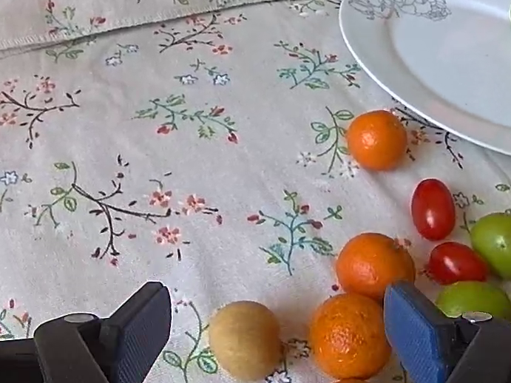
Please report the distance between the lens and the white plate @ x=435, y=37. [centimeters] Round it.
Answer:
35 centimeters
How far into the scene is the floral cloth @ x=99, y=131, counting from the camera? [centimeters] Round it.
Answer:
27 centimeters
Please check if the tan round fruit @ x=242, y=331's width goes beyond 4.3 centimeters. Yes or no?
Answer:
no
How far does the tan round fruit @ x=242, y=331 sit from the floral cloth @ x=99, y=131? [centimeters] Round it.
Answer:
14 centimeters
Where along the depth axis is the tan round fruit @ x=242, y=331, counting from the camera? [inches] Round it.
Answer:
7 inches
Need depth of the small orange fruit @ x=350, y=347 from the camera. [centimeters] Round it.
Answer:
18 centimeters
